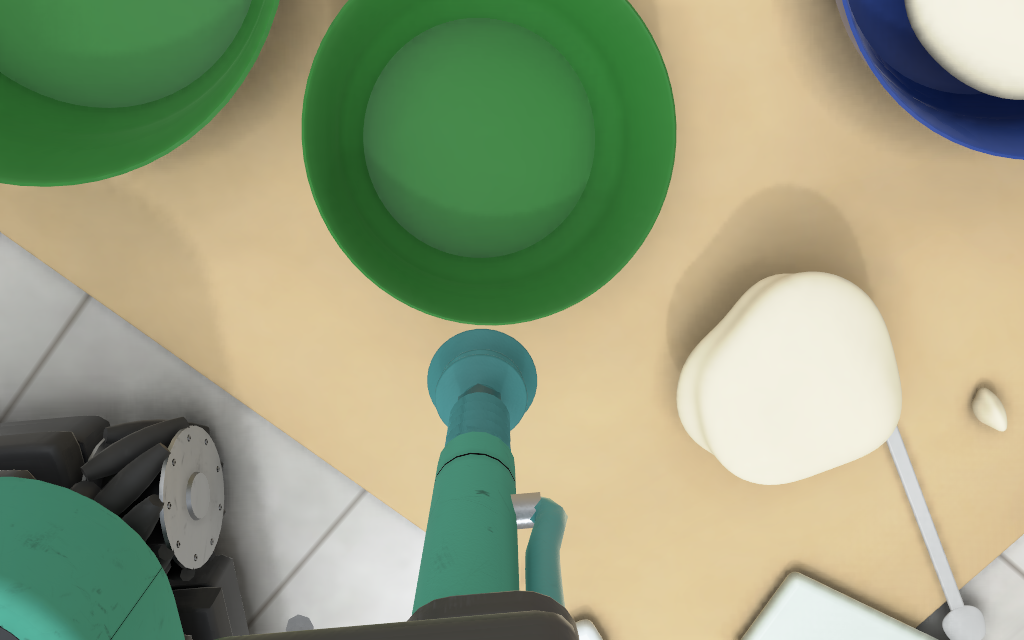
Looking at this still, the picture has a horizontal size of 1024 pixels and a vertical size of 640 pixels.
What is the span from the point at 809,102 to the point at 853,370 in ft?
0.71

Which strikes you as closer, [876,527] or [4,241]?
[4,241]

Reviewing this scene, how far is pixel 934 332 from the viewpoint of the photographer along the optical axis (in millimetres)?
673

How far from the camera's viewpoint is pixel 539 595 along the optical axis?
0.382ft

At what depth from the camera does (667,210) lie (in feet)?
2.10

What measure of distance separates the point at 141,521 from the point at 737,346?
18.59 inches

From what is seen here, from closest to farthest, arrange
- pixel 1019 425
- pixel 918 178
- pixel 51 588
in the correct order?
pixel 51 588
pixel 918 178
pixel 1019 425

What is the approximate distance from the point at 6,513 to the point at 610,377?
46.1 centimetres

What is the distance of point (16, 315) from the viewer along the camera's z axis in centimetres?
67.1

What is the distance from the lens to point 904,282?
65.9 cm

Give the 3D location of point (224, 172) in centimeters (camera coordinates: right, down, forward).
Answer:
(-23.4, -12.0, 62.6)

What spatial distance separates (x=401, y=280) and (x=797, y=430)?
1.089ft

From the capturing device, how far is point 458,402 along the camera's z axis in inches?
7.92

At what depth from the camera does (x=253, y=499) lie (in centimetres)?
72.5

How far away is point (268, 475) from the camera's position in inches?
28.28

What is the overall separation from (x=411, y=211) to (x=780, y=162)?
302mm

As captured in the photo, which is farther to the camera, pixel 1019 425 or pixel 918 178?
pixel 1019 425

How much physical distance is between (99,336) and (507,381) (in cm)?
58.8

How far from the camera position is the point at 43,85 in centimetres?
59.9

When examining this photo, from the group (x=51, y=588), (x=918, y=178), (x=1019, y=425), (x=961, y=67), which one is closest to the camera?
(x=51, y=588)

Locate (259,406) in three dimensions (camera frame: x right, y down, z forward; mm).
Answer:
(-225, 77, 686)

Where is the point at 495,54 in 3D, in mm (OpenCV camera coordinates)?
(-13, -202, 586)

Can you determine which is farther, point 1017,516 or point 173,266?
point 1017,516
